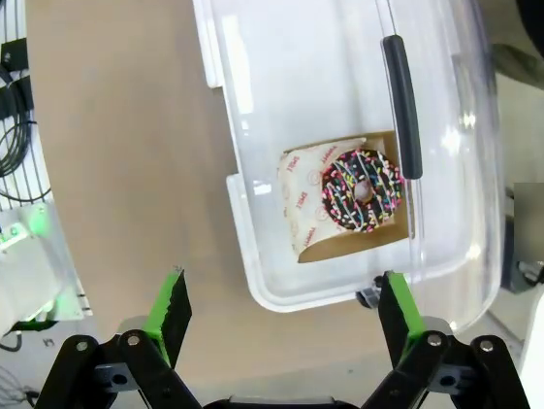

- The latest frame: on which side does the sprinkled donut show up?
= right
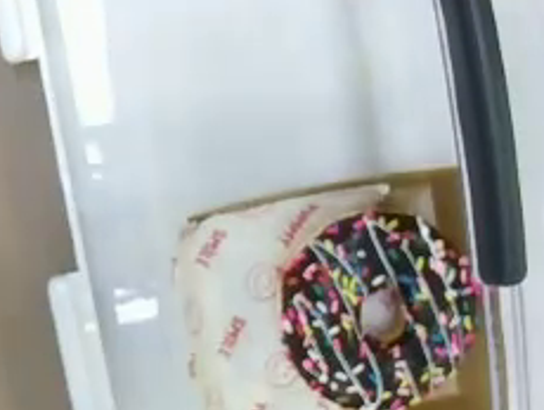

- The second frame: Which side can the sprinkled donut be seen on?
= right
